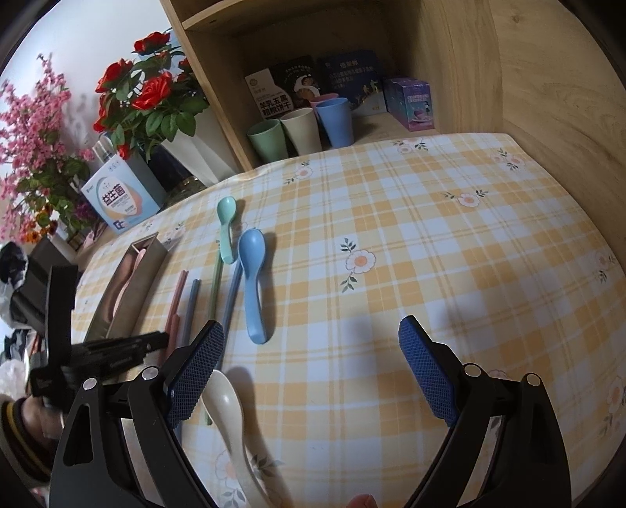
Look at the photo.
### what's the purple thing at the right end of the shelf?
A small purple box

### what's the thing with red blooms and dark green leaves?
It's a bunch of red flowers, apparently roses, in a white vase.

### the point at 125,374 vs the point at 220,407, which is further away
point at 125,374

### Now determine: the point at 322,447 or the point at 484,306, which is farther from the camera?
point at 484,306

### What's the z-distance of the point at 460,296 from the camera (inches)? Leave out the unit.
7.1

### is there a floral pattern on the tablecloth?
Yes, it has small flowers printed on it.

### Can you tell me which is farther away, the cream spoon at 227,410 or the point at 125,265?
point at 125,265

